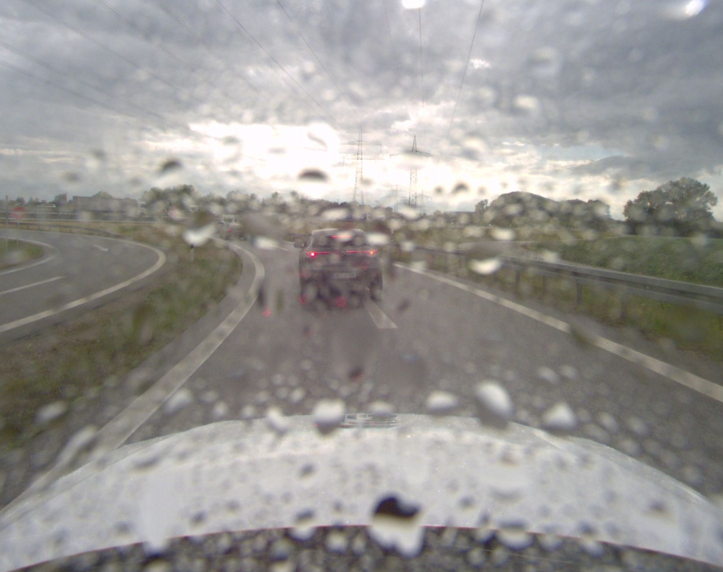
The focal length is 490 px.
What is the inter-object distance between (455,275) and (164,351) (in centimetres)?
997

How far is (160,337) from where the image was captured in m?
7.23

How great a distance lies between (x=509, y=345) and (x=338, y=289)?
4.16 meters

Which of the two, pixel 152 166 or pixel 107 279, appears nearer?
pixel 107 279

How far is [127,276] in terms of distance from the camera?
49.5 feet

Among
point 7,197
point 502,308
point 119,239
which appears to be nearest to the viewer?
point 502,308

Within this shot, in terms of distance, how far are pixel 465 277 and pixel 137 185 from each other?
2645 centimetres

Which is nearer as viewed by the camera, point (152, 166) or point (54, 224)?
point (54, 224)

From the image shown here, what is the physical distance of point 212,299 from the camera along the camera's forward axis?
11.1m

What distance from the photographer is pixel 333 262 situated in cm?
966

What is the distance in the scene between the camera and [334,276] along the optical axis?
941 centimetres

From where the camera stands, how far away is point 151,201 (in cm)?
3357

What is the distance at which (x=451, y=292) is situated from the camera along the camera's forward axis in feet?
36.8

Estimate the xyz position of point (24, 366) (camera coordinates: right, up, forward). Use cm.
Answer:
(-380, -88, 558)

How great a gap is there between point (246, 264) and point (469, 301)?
1329 cm

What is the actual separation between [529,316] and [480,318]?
83 cm

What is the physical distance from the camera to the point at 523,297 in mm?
10037

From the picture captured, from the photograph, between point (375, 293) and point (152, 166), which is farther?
point (152, 166)

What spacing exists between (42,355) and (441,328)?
5.26 meters

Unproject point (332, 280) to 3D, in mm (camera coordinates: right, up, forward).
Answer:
(-575, 130, 9673)

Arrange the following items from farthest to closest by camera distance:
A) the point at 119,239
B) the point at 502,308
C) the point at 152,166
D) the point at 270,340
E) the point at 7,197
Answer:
the point at 119,239 > the point at 152,166 > the point at 7,197 > the point at 502,308 > the point at 270,340

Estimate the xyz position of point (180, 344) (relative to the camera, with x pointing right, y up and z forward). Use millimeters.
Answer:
(-2462, -768, 6745)

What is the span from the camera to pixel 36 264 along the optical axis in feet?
69.2
